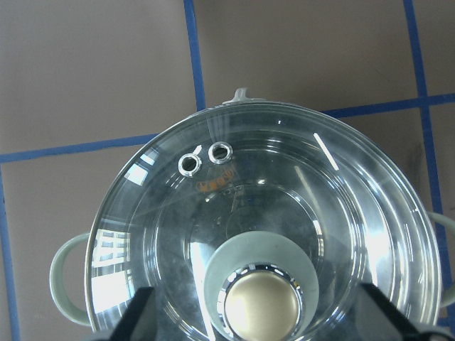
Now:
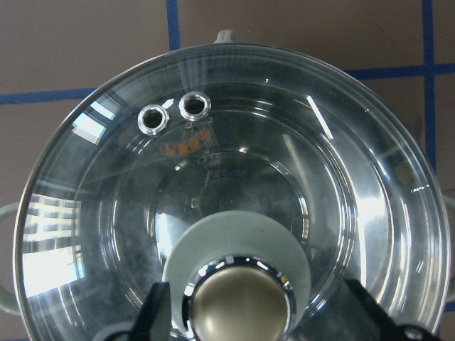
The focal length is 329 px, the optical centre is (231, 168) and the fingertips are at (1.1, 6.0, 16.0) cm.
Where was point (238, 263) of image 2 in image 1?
[259, 269]
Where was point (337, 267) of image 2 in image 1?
[352, 280]
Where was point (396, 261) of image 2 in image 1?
[397, 268]
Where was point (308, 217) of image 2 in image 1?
[323, 236]
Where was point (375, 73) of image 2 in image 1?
[375, 108]
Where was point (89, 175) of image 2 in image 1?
[139, 209]
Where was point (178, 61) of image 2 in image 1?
[206, 118]
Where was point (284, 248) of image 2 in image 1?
[296, 259]
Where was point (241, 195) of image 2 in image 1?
[262, 219]
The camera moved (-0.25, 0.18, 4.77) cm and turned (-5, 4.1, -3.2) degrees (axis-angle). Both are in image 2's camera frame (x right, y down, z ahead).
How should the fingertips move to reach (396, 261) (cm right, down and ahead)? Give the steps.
Match in image 1: (397, 268)
Lens distortion: small
Without the rotation = (397, 268) rotated by (5, -4.1, 3.2) degrees = (360, 243)
Parallax in x = 360 - 396 = -36 px
Pixels from centre = 360 - 231 = 129 px
Depth = (focal length × move right - pixels from centre × move ahead) / parallax = (329 × (-0.25) - 129 × 4.77) / (-36) = (-82.25 - 615.33) / (-36) = -697.58 / (-36) = 19.4 cm
Right of the camera = (x - centre x) × depth / focal length = (396 - 231) × 19.4 / 329 = 9.7 cm
Down from the camera = (y - centre y) × depth / focal length = (261 - 168) × 19.4 / 329 = 5.5 cm
Offset = (right, down, depth) - fingertips = (9.7, 5.5, 19.4) - (1.1, 6.0, 16.0) = (8.6, -0.5, 3.4) cm
If I closed now, would that point be between the fingertips? no
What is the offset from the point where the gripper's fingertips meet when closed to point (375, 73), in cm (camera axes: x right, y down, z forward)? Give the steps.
Match in image 1: (375, 108)
Lens distortion: small
Without the rotation = (375, 108) rotated by (5, -4.1, 3.2) degrees = (354, 87)
Parallax in x = 354 - 375 = -21 px
Pixels from centre = 354 - 231 = 123 px
Depth = (focal length × move right - pixels from centre × move ahead) / parallax = (329 × (-0.25) - 123 × 4.77) / (-21) = (-82.25 - 586.71) / (-21) = -668.96 / (-21) = 31.9 cm
Right of the camera = (x - centre x) × depth / focal length = (375 - 231) × 31.9 / 329 = 14.0 cm
Down from the camera = (y - centre y) × depth / focal length = (73 - 168) × 31.9 / 329 = -9.2 cm
Offset = (right, down, depth) - fingertips = (14.0, -9.2, 31.9) - (1.1, 6.0, 16.0) = (12.9, -15.2, 15.9) cm
If I closed now, would that point be between the fingertips? no
